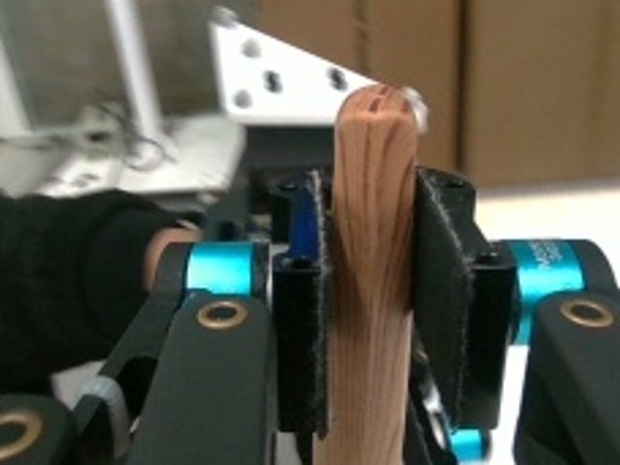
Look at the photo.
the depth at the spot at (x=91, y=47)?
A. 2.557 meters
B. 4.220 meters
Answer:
A. 2.557 meters
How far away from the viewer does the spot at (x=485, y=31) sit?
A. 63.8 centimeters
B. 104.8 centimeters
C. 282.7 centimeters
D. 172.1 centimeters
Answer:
D. 172.1 centimeters
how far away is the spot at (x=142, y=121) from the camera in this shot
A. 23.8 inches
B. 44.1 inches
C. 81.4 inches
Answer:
C. 81.4 inches
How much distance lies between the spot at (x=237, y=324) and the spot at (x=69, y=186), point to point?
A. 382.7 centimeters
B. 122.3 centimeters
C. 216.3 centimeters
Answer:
C. 216.3 centimeters
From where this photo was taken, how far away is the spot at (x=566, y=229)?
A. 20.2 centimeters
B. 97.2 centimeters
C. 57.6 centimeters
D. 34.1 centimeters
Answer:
C. 57.6 centimeters
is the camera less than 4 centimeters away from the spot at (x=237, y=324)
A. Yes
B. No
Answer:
B. No
